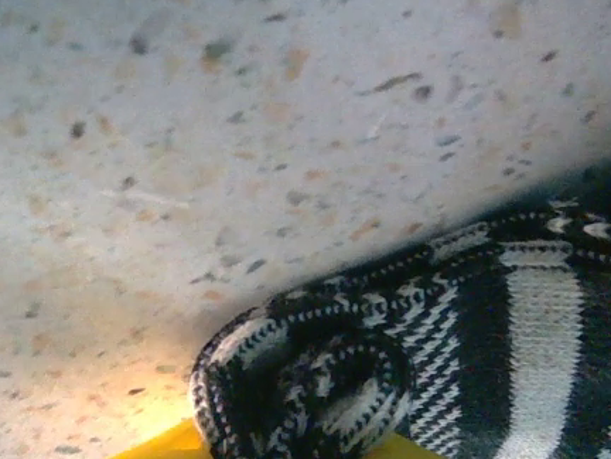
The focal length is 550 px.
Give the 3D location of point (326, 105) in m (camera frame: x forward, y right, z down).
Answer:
(0.063, 0.002, -0.014)

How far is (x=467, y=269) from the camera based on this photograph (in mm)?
80

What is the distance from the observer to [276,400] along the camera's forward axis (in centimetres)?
7.4

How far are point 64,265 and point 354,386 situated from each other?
0.134 ft

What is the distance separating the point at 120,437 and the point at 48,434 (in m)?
0.01

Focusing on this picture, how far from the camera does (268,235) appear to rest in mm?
74

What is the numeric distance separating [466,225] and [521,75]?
0.95 inches

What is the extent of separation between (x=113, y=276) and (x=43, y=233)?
0.01m

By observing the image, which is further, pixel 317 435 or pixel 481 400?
pixel 481 400

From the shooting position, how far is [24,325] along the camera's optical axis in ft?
0.23

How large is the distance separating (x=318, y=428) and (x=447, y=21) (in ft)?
0.17

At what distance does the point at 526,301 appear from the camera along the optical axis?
3.30 inches

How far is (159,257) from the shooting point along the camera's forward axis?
0.07m

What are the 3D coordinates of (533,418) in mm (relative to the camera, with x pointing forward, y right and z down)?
(105, 43, 36)

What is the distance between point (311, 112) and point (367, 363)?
3.5 cm

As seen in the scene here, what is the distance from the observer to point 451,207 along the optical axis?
3.21 inches

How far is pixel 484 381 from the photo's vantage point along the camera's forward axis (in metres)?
0.10

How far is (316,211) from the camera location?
7.4 cm

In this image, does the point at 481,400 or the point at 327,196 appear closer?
the point at 327,196

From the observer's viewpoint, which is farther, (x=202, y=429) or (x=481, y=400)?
(x=481, y=400)

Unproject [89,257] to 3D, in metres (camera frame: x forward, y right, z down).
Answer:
(0.067, -0.027, 0.003)
